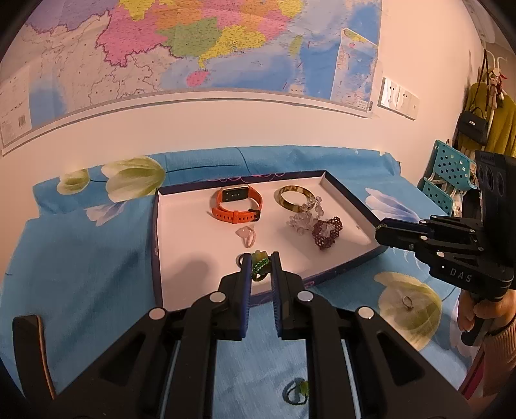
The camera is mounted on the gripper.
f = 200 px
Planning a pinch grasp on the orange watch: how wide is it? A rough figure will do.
7 centimeters
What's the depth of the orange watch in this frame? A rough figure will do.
29 centimeters
